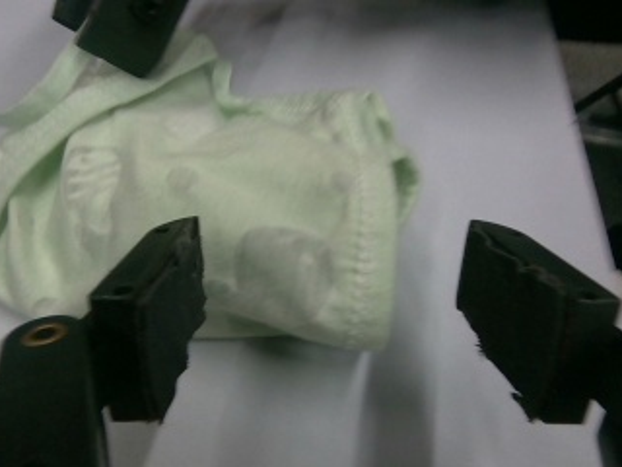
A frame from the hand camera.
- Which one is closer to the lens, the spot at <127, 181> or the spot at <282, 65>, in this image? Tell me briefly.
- The spot at <127, 181> sits closer.
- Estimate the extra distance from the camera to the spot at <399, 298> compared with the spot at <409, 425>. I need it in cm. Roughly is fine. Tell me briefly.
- Approximately 2 centimetres.
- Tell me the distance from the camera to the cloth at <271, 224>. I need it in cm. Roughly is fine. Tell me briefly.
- 11 centimetres or so.
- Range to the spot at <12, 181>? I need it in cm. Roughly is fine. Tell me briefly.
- 12 centimetres from the camera.
